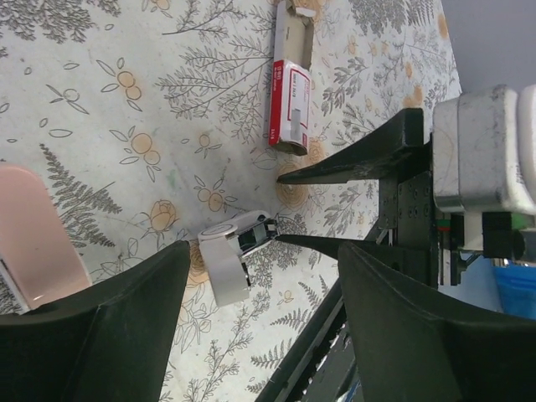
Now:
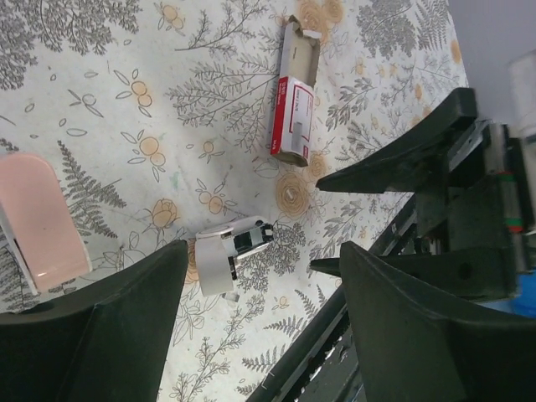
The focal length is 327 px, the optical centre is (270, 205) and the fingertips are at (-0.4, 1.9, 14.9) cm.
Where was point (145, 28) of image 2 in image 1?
[128, 10]
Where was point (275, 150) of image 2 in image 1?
[274, 140]
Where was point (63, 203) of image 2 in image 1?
[53, 214]
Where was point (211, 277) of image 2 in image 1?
[218, 280]
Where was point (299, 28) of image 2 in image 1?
[292, 6]
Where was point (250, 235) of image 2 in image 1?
[254, 232]
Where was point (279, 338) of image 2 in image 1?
[285, 333]
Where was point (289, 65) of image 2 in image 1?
[283, 47]
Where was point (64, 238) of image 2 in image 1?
[57, 254]
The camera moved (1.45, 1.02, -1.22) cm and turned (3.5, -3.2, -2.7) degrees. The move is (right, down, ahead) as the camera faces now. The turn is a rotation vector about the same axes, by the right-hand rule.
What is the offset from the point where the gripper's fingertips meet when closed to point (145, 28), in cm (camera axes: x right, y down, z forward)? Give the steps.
Match in image 1: (128, 10)
Lens distortion: small
Without the rotation = (128, 10) rotated by (-3.5, 3.2, 2.7) degrees = (162, 34)
Shift in x = 162 − 145 = 17 px
Pixels from centre = 162 − 270 = -108 px
Depth = (focal length × move right − pixels from centre × move ahead) ÷ shift = (327 × 1.45 − (-108) × (-1.22)) ÷ 17 = (474.15 − 131.76) ÷ 17 = 342.39 ÷ 17 = 20.1 cm
Right of the camera ≈ -7.8 cm
Down from the camera ≈ -11.0 cm
Offset = (right, down, depth) − fingertips = (-7.8, -11.0, 20.1) − (-0.4, 1.9, 14.9) = (-7.4, -12.9, 5.2) cm
If I closed now, would that point be between the fingertips? no
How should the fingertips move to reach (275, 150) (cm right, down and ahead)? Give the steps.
Match in image 1: (274, 140)
Lens distortion: small
Without the rotation = (274, 140) rotated by (-3.5, 3.2, 2.7) degrees = (295, 161)
Shift in x = 295 − 275 = 20 px
Pixels from centre = 295 − 270 = 25 px
Depth = (focal length × move right − pixels from centre × move ahead) ÷ shift = (327 × 1.45 − 25 × (-1.22)) ÷ 20 = (474.15 − (-30.5)) ÷ 20 = 504.65 ÷ 20 = 25.2 cm
Right of the camera = (x − centre x) × depth ÷ focal length = (275 − 270) × 25.2 ÷ 327 = 0.4 cm
Down from the camera = (y − centre y) × depth ÷ focal length = (150 − 205) × 25.2 ÷ 327 = -4.2 cm
Offset = (right, down, depth) − fingertips = (0.4, -4.2, 25.2) − (-0.4, 1.9, 14.9) = (0.8, -6.1, 10.3) cm
If I closed now, would that point be between the fingertips? no
